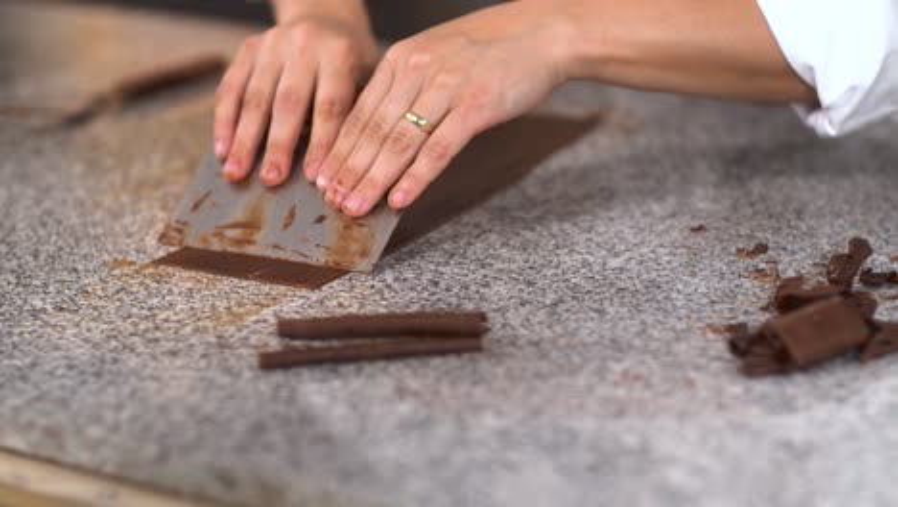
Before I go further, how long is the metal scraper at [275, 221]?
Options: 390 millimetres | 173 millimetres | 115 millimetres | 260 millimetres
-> 115 millimetres
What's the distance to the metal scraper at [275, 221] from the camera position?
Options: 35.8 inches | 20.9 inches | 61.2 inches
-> 35.8 inches
